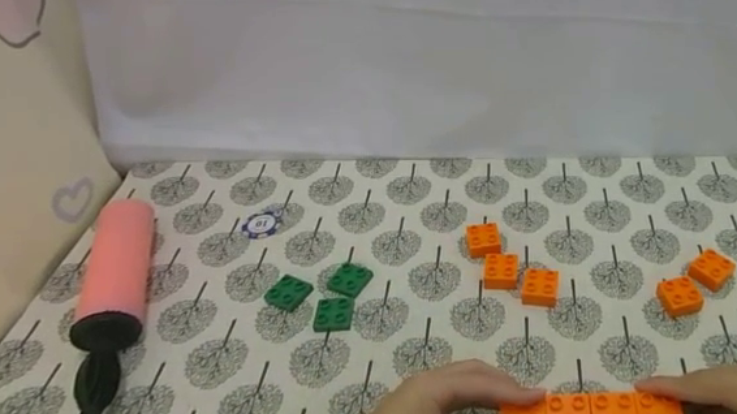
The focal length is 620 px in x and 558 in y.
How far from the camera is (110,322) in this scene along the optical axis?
24.04 inches

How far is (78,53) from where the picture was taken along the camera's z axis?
741 mm

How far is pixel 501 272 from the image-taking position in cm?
59.1

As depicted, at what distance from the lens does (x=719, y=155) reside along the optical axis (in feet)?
2.16

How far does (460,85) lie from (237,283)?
0.31 meters

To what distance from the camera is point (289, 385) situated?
1.888ft

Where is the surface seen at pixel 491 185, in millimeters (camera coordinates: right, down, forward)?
(137, -25, 698)

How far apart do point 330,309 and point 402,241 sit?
0.343ft

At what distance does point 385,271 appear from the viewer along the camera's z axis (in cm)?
64.2

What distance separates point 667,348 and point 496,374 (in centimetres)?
17.4

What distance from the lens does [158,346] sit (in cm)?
63.2

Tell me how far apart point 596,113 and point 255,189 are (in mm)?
397

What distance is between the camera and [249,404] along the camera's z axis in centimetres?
57.1

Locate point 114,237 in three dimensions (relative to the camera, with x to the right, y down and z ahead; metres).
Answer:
(-0.231, 0.026, 0.682)

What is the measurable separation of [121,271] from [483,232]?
0.33m

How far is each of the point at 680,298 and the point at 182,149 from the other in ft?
1.92

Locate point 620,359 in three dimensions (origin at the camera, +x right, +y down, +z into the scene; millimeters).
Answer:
(213, 147, 522)

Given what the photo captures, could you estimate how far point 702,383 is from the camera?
396mm
